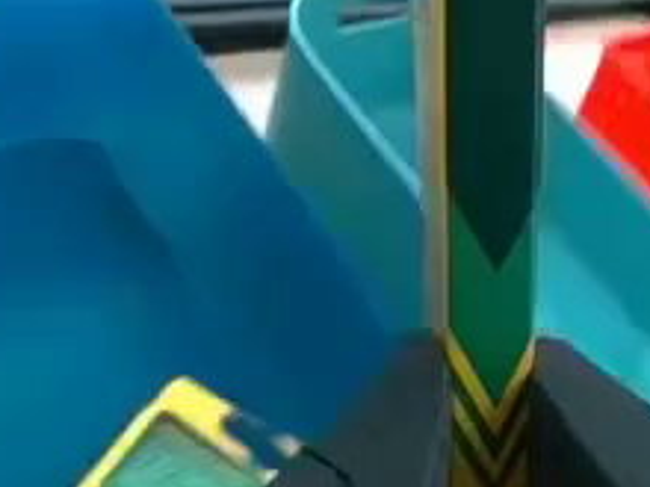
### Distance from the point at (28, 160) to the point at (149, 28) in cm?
About 6.6 centimeters.

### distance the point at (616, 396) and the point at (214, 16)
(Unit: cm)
About 35.9 centimeters.

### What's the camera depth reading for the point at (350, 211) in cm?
About 33.5 centimeters.

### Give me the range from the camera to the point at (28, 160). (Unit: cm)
About 34.8 centimeters.

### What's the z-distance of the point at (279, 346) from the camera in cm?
About 31.9 centimeters.

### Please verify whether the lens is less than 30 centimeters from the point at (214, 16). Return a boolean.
False

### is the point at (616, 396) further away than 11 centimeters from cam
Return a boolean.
False

